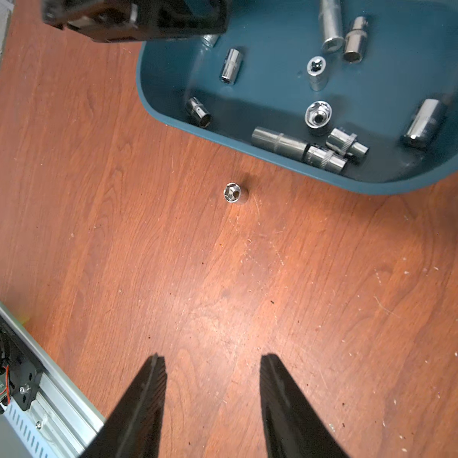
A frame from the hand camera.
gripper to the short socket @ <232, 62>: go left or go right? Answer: Confirmed: right.
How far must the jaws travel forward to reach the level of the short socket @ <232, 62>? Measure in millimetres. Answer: Close to 217 millimeters.
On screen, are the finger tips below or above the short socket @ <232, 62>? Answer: In the frame, the finger tips are below the short socket @ <232, 62>.
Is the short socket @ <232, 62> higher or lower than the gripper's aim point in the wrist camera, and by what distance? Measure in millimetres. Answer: The short socket @ <232, 62> is 108 millimeters up.
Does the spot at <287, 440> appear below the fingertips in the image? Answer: Yes.
